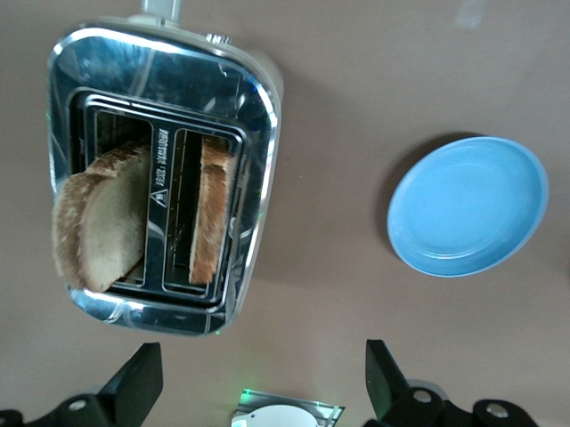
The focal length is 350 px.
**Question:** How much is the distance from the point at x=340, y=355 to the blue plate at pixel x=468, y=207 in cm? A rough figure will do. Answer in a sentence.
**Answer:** The distance is about 32 centimeters.

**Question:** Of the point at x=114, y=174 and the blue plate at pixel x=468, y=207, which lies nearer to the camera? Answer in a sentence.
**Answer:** The point at x=114, y=174 is nearer the lens.

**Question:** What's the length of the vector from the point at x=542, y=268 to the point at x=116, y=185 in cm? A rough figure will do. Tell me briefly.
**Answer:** Best guess: 58 centimeters.

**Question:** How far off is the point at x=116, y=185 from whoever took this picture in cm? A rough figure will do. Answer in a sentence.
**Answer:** I'd estimate 23 centimeters.

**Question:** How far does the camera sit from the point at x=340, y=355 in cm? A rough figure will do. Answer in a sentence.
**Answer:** That's 58 centimeters.

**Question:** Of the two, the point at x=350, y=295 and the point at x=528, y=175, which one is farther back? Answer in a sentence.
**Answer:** The point at x=350, y=295 is farther.

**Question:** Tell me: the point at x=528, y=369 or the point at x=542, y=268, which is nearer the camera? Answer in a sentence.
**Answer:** It looks like the point at x=542, y=268 is nearer.

